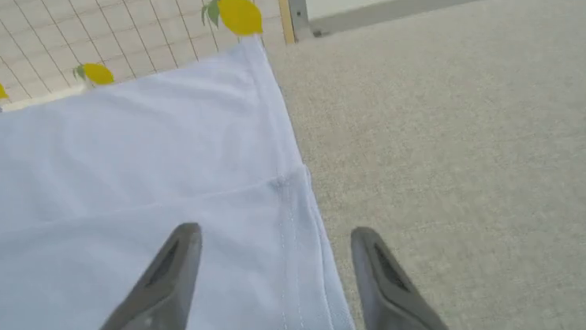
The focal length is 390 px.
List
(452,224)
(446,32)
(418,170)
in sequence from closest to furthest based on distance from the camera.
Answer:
1. (452,224)
2. (418,170)
3. (446,32)

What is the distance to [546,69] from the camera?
0.899 feet

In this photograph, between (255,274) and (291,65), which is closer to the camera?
(255,274)

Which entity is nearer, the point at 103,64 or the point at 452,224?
the point at 452,224

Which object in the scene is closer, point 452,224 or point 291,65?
point 452,224

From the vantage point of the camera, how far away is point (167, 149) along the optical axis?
0.877ft

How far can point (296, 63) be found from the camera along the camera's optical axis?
0.336 m

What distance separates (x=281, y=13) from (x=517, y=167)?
0.708 meters

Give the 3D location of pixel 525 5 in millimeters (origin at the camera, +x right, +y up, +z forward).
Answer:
(198, 135, 355)

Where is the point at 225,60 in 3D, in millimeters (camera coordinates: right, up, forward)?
(-61, 95, 362)

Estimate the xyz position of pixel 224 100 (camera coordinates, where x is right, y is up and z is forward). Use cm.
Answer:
(-5.3, 5.0, 30.6)

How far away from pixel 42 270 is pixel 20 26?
0.766m

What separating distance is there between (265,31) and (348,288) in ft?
2.489

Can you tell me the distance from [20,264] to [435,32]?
0.343 meters

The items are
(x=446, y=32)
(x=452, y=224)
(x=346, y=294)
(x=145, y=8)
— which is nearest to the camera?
(x=346, y=294)

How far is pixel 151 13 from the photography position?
790 millimetres

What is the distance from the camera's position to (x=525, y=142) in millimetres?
224

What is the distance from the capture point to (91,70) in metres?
0.847

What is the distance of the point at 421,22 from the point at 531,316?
276mm

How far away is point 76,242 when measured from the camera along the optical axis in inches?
8.44

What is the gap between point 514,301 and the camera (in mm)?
160

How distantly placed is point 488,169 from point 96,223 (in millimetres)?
222

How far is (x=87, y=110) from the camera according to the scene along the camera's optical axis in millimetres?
335
